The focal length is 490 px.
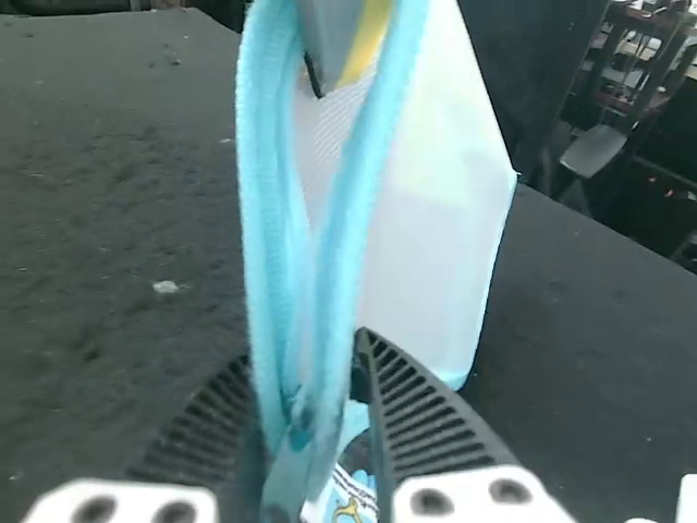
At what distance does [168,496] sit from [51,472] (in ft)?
0.49

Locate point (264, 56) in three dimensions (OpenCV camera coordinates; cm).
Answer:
(-2.0, -4.4, 10.5)

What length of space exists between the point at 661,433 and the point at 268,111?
0.876ft

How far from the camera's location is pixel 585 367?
284mm

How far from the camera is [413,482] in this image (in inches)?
3.02

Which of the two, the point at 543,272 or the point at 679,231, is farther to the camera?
the point at 679,231

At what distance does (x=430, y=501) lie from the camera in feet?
0.25

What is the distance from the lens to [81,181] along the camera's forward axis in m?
0.32

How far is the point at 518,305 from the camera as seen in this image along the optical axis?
0.31 m

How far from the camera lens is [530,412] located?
0.834 feet

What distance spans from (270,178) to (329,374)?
46 millimetres

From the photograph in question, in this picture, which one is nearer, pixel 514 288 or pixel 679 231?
pixel 514 288

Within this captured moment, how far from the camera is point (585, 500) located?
0.737 ft

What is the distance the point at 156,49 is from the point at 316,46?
18.45 inches

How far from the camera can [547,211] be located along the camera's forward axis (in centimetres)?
40.9

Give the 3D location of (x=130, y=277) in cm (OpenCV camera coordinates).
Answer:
(-12.4, 0.8, 26.7)

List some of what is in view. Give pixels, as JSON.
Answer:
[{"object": "pouch", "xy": [425, 218]}]

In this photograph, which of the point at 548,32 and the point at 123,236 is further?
the point at 548,32
